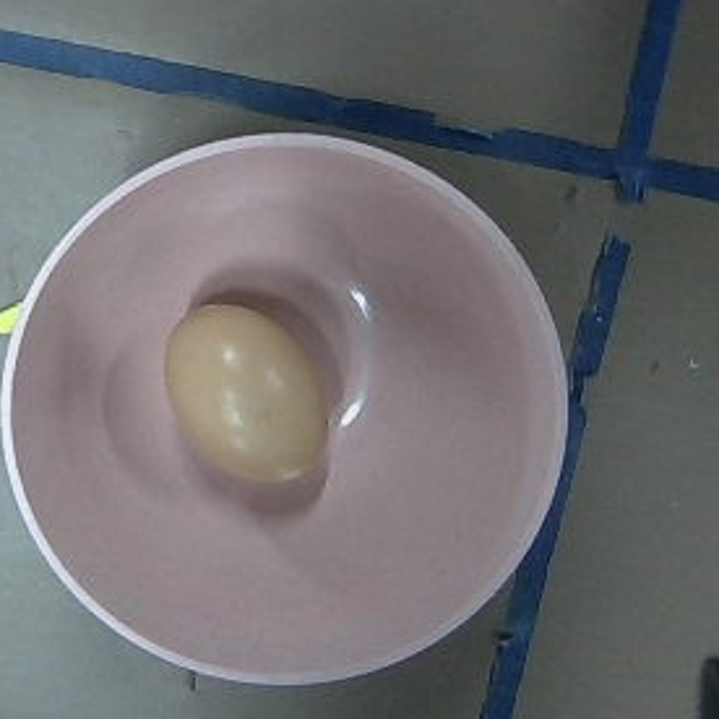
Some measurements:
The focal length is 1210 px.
Question: If the pink bowl located at (334, 574) and the brown egg located at (248, 397) were each laid flat in a case, which would need the shorter case, the pink bowl located at (334, 574) or the brown egg located at (248, 397)?
Answer: the brown egg

Question: To fill a windowsill from end to end, which would you need a smaller number of, the pink bowl located at (334, 574) or the brown egg located at (248, 397)?
Answer: the pink bowl

